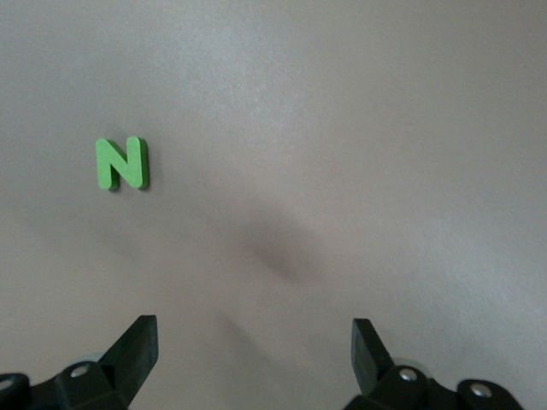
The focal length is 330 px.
The distance from the fingertips to the small green letter at (114, 164) is 5 inches.
